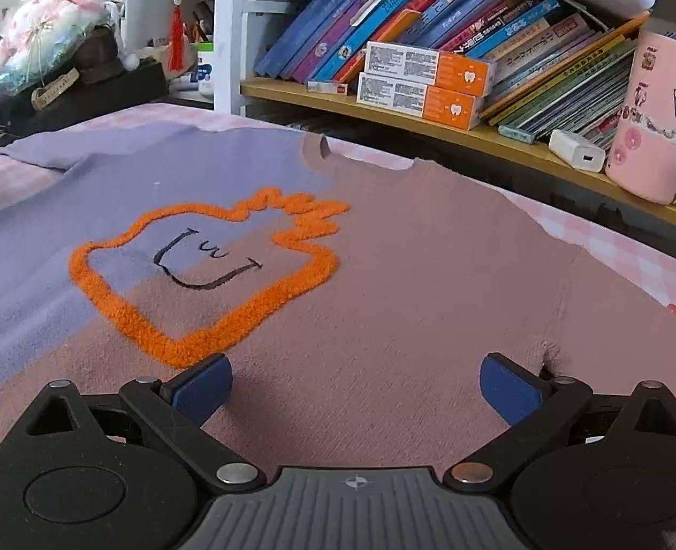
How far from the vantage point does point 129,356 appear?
0.156 m

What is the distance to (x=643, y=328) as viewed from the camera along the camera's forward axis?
7.89 inches

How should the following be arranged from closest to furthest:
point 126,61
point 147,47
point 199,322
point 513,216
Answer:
point 199,322 < point 513,216 < point 126,61 < point 147,47

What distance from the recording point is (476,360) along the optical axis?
17.9 centimetres

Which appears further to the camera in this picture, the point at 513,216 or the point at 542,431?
the point at 513,216

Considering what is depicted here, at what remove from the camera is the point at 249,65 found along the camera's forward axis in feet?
1.779

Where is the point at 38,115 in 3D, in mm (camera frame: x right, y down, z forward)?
(-491, -251, 474)

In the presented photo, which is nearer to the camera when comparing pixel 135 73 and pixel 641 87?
pixel 641 87

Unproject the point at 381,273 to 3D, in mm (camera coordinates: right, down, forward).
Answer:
(25, -1, 227)

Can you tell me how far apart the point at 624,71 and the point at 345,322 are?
40.4 centimetres

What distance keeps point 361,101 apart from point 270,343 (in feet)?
1.207

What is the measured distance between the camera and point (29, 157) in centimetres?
38.2

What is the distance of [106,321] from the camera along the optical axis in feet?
0.553

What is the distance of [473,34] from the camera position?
383mm

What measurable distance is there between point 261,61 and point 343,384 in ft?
1.825

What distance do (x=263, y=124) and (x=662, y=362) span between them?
19.47 inches

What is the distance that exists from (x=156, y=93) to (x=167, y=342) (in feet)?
2.122

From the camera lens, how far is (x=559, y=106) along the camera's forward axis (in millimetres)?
367

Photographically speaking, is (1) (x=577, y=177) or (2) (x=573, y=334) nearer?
(2) (x=573, y=334)

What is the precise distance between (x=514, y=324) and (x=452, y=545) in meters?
0.178

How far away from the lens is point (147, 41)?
0.726 m

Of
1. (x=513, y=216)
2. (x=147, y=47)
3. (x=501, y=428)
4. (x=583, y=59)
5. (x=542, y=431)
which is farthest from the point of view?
(x=147, y=47)

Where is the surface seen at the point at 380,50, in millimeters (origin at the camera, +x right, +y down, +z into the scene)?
(47, -254, 402)
